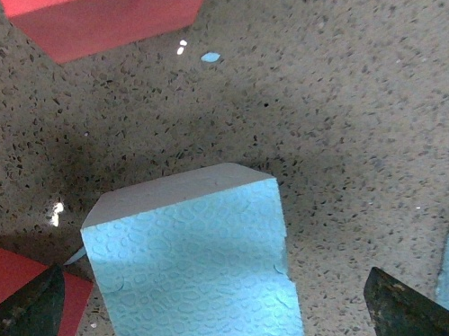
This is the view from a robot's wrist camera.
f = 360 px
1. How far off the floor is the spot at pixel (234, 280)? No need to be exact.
60 mm.
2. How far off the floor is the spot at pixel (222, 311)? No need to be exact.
60 mm.
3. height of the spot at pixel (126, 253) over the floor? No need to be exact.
60 mm.
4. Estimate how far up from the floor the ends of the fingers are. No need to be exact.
63 mm.
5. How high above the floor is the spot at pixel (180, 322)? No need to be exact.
60 mm.
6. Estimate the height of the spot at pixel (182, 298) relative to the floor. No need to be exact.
60 mm.
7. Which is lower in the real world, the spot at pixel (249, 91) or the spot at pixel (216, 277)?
The spot at pixel (249, 91).
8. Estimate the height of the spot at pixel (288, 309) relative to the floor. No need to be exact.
61 mm.
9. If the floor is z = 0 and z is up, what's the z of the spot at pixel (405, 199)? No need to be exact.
0 mm.
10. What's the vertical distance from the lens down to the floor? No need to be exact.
158 mm.
